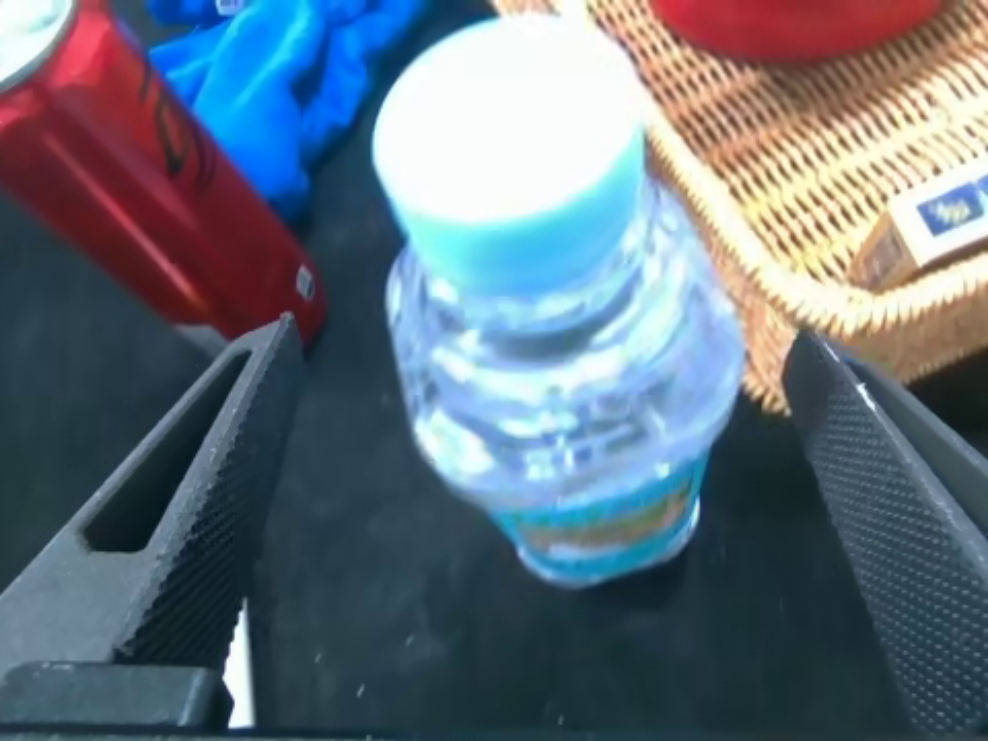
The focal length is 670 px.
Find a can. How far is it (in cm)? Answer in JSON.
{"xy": [25, 79], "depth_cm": 15.1}
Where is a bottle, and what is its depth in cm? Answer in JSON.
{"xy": [569, 346], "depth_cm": 9.2}
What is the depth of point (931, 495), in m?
0.084
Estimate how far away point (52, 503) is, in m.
0.271
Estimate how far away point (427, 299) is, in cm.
10.2
